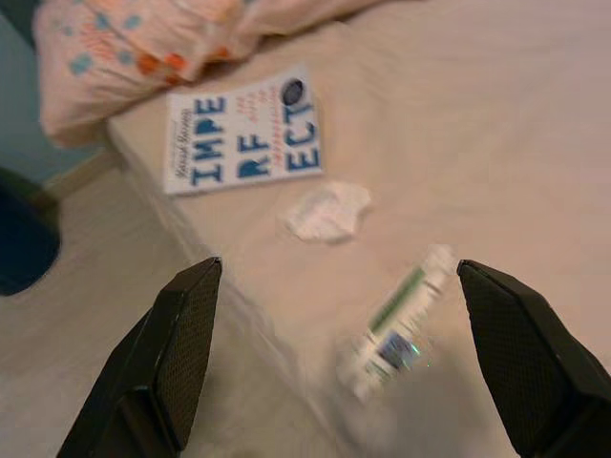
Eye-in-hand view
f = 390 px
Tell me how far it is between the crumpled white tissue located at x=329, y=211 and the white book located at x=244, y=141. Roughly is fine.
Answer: 0.15 meters
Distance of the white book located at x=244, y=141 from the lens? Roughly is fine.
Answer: 0.46 meters
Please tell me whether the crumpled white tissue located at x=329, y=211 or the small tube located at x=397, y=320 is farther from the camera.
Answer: the crumpled white tissue
